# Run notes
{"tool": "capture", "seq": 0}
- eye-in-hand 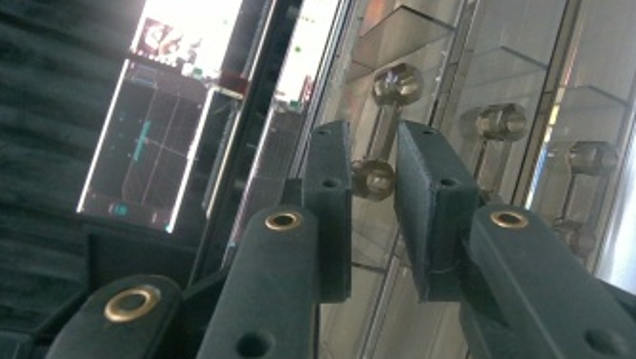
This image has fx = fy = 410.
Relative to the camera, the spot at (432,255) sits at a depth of 8.1 cm.
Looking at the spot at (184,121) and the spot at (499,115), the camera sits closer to the spot at (499,115).
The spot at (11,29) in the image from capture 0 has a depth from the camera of 150.9 cm.
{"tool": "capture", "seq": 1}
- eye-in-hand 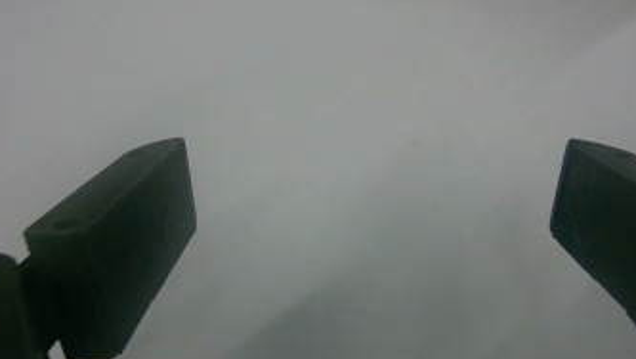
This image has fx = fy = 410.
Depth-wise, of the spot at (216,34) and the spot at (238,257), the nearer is the spot at (238,257).
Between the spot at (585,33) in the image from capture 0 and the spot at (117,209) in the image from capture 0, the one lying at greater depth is the spot at (117,209) in the image from capture 0.
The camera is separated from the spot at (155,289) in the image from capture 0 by 6.3 cm.
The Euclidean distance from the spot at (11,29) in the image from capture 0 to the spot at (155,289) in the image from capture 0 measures 187.8 cm.
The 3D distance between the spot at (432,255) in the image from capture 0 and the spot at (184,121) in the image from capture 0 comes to 146.5 cm.
